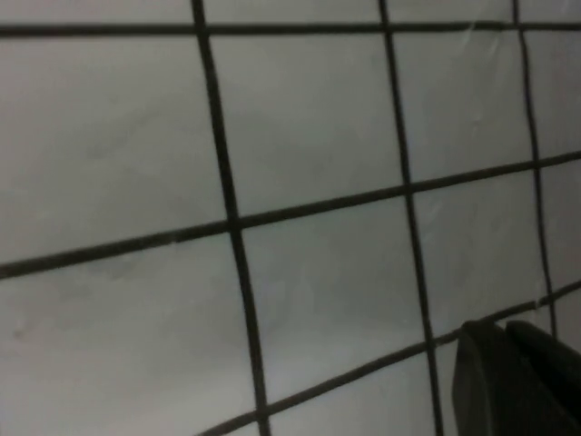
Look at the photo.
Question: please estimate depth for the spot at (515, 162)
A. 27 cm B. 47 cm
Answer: B. 47 cm

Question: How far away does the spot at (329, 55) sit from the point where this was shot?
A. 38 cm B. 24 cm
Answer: A. 38 cm

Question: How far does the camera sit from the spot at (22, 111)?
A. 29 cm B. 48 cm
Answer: A. 29 cm

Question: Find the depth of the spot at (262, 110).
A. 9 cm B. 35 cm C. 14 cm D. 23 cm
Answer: B. 35 cm

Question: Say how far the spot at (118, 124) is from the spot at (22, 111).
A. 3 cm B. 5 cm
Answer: B. 5 cm

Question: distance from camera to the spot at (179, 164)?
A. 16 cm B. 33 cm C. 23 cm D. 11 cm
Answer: B. 33 cm

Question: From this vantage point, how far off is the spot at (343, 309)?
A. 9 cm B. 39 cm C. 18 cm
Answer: B. 39 cm

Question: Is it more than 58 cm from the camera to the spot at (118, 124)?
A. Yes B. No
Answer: B. No

